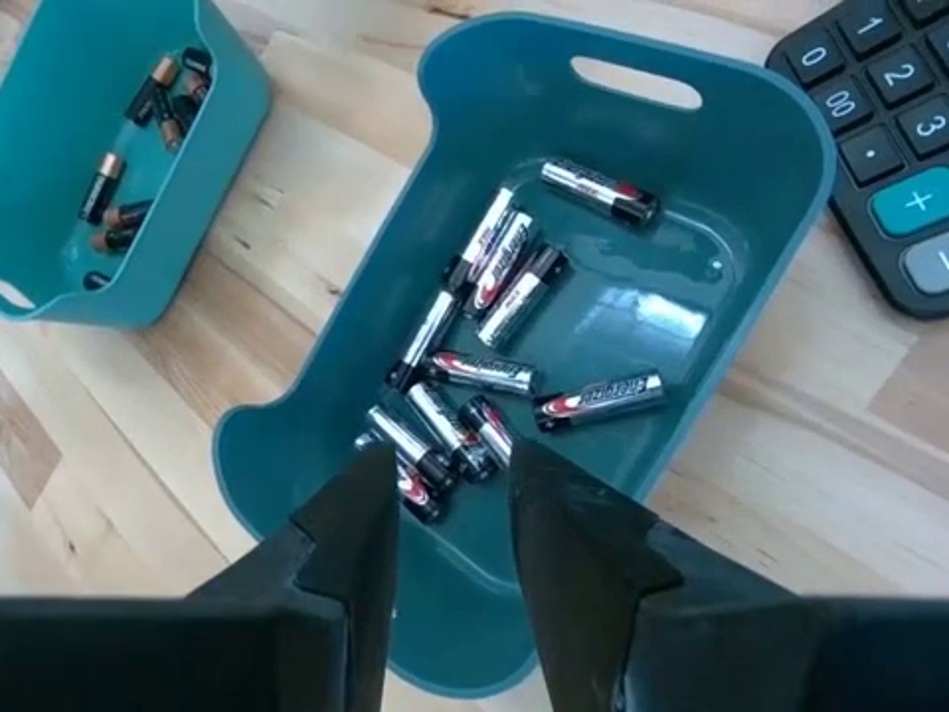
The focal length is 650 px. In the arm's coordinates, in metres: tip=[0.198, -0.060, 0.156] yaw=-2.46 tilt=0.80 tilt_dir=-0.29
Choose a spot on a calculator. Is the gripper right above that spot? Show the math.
Calculator: pixel (900, 62)
Going straight down, the gripper lands at: (631, 513)
Error right in the image ~ 0.103 m
Error up in the image ~ 0.143 m
Image right, in the arm's axes = (cos(yaw), sin(yaw)) = (cos(-2.46), sin(-2.46)) = (-0.777, -0.630)
Image up, in the arm's axes = (-sin(yaw), cos(yaw)) = (0.630, -0.777)
Move = error right * image right + error up * image up = 0.103 * (-0.777, -0.630) + 0.143 * (0.630, -0.777) = (0.010, -0.176) m
New position = tip + move = (0.198, -0.060) + (0.010, -0.176) = (0.208, -0.236) m
Length of the move = sqrt(0.010**2 + (-0.176)**2) = 0.176 m
Lined up (within 0.02 m)? 0.176 >= 0.02, so no
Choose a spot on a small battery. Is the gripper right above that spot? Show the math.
Small battery: pixel (619, 396)
Going straight down, the gripper lands at: (631, 513)
Error right in the image ~ 0.002 m
Error up in the image ~ 0.042 m
Image right, in the arm's axes = (cos(yaw), sin(yaw)) = (cos(-2.46), sin(-2.46)) = (-0.777, -0.630)
Image up, in the arm's axes = (-sin(yaw), cos(yaw)) = (0.630, -0.777)
Move = error right * image right + error up * image up = 0.002 * (-0.777, -0.630) + 0.042 * (0.630, -0.777) = (0.025, -0.034) m
New position = tip + move = (0.198, -0.060) + (0.025, -0.034) = (0.223, -0.094) m
Length of the move = sqrt(0.025**2 + (-0.034)**2) = 0.042 m
Lined up (within 0.02 m)? 0.042 >= 0.02, so no
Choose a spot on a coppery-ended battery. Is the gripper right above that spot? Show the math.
Coppery-ended battery: pixel (105, 180)
Going straight down, the gripper lands at: (631, 513)
Error right in the image ~ -0.308 m
Error up in the image ~ 0.220 m
Image right, in the arm's axes = (cos(yaw), sin(yaw)) = (cos(-2.46), sin(-2.46)) = (-0.777, -0.630)
Image up, in the arm's axes = (-sin(yaw), cos(yaw)) = (0.630, -0.777)
Move = error right * image right + error up * image up = -0.308 * (-0.777, -0.630) + 0.220 * (0.630, -0.777) = (0.378, 0.023) m
New position = tip + move = (0.198, -0.060) + (0.378, 0.023) = (0.576, -0.037) m
Length of the move = sqrt(0.378**2 + 0.023**2) = 0.379 m
Lined up (within 0.02 m)? 0.379 >= 0.02, so no
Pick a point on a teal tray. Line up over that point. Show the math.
Teal tray: pixel (20, 256)
Going straight down, the gripper lands at: (631, 513)
Error right in the image ~ -0.352 m
Error up in the image ~ 0.167 m
Image right, in the arm's axes = (cos(yaw), sin(yaw)) = (cos(-2.46), sin(-2.46)) = (-0.777, -0.630)
Image up, in the arm's axes = (-sin(yaw), cos(yaw)) = (0.630, -0.777)
Move = error right * image right + error up * image up = -0.352 * (-0.777, -0.630) + 0.167 * (0.630, -0.777) = (0.379, 0.092) m
New position = tip + move = (0.198, -0.060) + (0.379, 0.092) = (0.577, 0.032) m
Length of the move = sqrt(0.379**2 + 0.092**2) = 0.390 m
Lined up already (within 0.02 m)? 0.390 >= 0.02, so no
